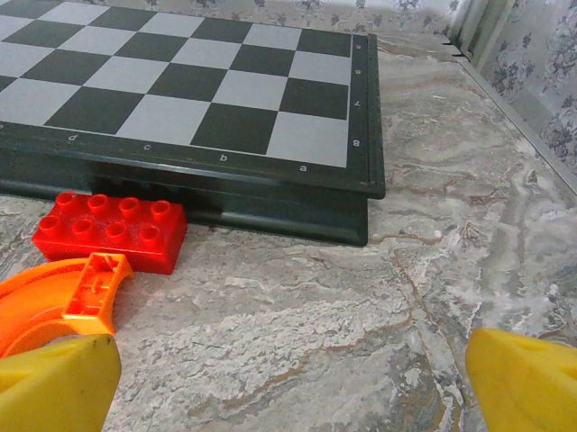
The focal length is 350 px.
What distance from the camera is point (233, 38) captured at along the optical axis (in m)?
0.26

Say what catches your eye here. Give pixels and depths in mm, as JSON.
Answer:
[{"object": "red studded brick", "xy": [110, 230], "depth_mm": 164}]

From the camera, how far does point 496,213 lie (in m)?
0.22

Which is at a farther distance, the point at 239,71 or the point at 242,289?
the point at 239,71

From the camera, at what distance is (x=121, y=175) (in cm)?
18.0

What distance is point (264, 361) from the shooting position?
151 millimetres

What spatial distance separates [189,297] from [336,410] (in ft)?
0.27

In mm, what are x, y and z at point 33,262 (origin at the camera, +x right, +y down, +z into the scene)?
(-129, 23, 175)

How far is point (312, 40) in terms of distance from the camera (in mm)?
268

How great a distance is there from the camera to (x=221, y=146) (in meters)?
0.18

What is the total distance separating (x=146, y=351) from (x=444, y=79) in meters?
0.33

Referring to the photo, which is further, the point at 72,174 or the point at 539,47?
the point at 539,47

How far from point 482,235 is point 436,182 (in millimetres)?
46

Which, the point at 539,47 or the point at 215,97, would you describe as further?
the point at 539,47

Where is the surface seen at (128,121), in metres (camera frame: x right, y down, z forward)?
(-0.087, -0.052, 0.189)

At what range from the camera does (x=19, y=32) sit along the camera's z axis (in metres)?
0.25

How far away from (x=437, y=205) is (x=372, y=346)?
0.341ft

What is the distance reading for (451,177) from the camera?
0.774 ft
